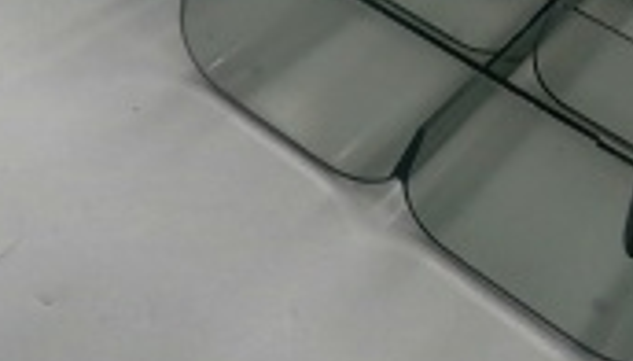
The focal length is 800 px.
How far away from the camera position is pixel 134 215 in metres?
0.158

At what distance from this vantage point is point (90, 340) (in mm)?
139

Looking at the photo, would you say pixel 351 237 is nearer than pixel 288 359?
No

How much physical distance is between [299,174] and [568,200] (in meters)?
0.056

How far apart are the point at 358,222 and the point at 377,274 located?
0.041ft

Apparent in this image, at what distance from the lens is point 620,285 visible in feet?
0.491

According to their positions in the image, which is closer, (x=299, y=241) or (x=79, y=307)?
(x=79, y=307)

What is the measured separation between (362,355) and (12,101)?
9.1cm

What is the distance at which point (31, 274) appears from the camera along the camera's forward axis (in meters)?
0.144

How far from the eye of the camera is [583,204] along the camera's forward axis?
0.467 feet

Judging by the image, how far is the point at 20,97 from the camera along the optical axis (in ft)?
0.555

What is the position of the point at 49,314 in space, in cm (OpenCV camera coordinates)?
(-4.8, 2.4, 13.9)

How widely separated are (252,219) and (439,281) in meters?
0.039

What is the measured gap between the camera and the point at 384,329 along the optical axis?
0.156 metres

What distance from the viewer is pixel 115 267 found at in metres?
0.149

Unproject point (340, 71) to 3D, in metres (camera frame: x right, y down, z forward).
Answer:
(0.004, -0.021, 0.159)

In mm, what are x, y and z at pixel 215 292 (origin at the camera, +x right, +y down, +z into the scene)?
(-20, 21, 151)

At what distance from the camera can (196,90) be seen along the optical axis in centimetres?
18.3

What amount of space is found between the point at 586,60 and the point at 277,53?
98 mm
